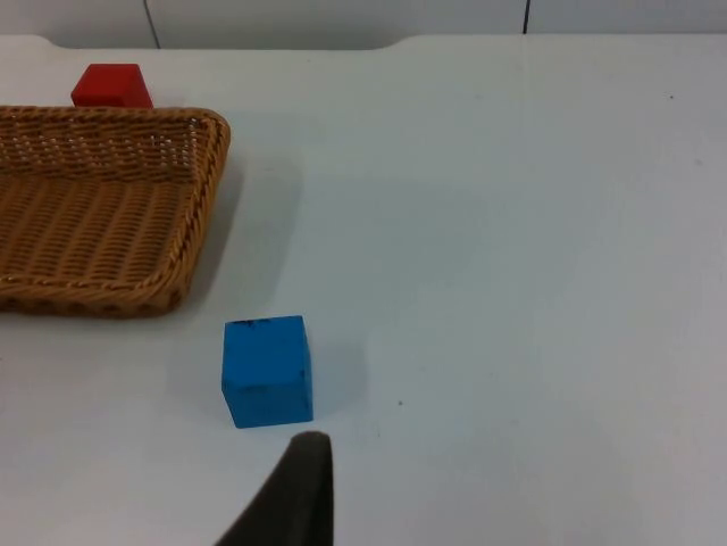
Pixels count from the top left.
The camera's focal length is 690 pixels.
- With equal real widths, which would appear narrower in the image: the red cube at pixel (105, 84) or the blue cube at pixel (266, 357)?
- The red cube.
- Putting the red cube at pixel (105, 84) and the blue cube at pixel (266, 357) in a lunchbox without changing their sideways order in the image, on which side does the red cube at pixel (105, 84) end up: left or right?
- Left.
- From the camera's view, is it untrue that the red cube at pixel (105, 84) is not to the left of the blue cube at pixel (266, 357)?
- Yes.
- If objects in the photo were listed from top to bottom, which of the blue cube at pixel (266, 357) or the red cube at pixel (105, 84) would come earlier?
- The red cube.
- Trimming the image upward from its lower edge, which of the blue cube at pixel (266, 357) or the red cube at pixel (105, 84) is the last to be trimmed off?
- The red cube.
